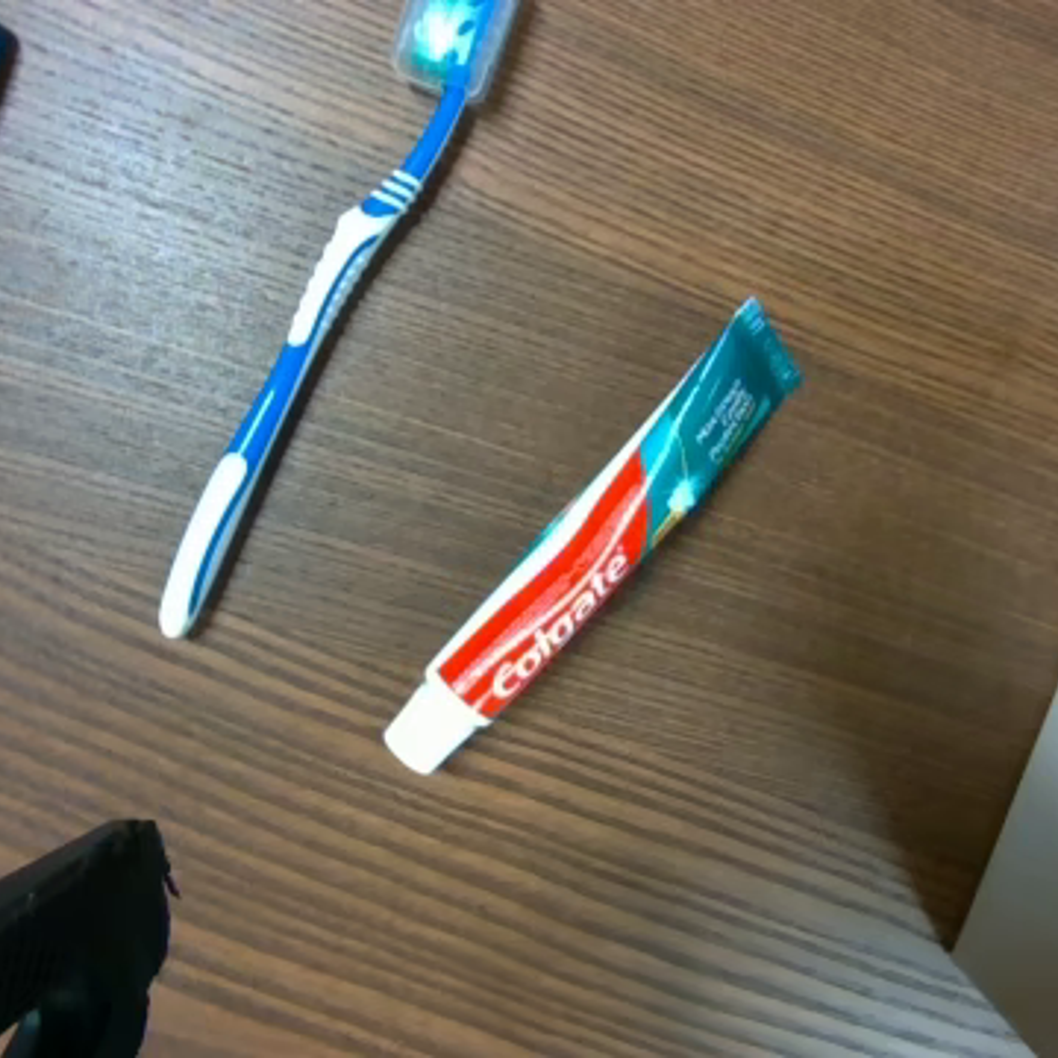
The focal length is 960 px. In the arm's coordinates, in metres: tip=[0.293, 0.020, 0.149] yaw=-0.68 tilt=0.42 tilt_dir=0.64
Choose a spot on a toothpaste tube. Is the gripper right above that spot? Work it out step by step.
Toothpaste tube: pixel (601, 539)
Going straight down, the gripper lands at: (563, 641)
Gap right in the image ≈ 0.009 m
Gap up in the image ≈ 0.025 m
Image right, in the arm's axes = (cos(yaw), sin(yaw)) = (cos(-0.68), sin(-0.68)) = (0.778, -0.629)
Image up, in the arm's axes = (-sin(yaw), cos(yaw)) = (0.629, 0.778)
Move = gap right * image right + gap up * image up = 0.009 * (0.778, -0.629) + 0.025 * (0.629, 0.778) = (0.023, 0.014) m
New position = tip + move = (0.293, 0.020) + (0.023, 0.014) = (0.316, 0.034) m
Distance to move = sqrt(0.023^2 + 0.014^2) = 0.027 m
Lined up (within 0.02 m)? 0.027 >= 0.02, so no
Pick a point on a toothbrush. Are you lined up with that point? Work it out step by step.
Toothbrush: pixel (448, 42)
Going straight down, the gripper lands at: (563, 641)
Gap right in the image ≈ -0.028 m
Gap up in the image ≈ 0.144 m
Image right, in the arm's axes = (cos(yaw), sin(yaw)) = (cos(-0.68), sin(-0.68)) = (0.778, -0.629)
Image up, in the arm's axes = (-sin(yaw), cos(yaw)) = (0.629, 0.778)
Move = gap right * image right + gap up * image up = -0.028 * (0.778, -0.629) + 0.144 * (0.629, 0.778) = (0.069, 0.130) m
New position = tip + move = (0.293, 0.020) + (0.069, 0.130) = (0.362, 0.150) m
Distance to move = sqrt(0.069^2 + 0.130^2) = 0.147 m
Lined up (within 0.02 m)? 0.147 >= 0.02, so no
